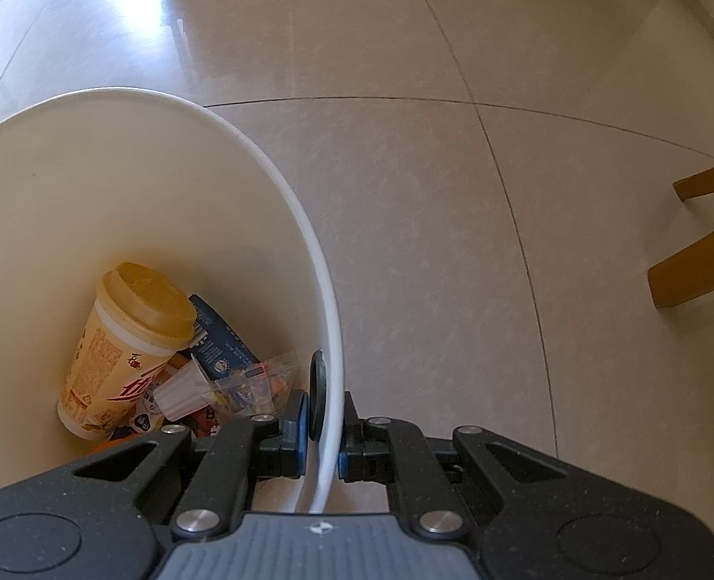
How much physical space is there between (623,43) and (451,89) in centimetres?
61.2

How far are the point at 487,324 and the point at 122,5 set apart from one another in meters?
0.82

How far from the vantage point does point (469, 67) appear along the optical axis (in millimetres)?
556

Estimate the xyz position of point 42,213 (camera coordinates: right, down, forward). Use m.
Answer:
(-0.162, -0.043, 0.166)

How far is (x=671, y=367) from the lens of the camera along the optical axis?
441 mm

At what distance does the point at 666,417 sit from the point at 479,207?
37.9cm

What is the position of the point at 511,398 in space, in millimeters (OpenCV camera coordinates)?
(163, 111, 401)

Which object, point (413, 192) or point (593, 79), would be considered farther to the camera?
point (593, 79)

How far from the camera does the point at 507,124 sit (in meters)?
0.52

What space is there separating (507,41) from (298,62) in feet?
1.24

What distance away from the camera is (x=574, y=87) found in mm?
588

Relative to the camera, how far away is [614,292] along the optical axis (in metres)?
0.46

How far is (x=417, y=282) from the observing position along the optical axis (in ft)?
1.40

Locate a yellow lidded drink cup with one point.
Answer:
(125, 348)

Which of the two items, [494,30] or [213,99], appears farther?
[494,30]

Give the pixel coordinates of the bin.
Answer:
[58,176]

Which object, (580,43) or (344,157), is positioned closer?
(344,157)

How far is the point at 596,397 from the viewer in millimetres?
413

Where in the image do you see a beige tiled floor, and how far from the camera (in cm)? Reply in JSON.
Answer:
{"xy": [446, 204], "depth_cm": 46.3}

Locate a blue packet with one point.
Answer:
[224,342]

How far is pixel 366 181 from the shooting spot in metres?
0.46
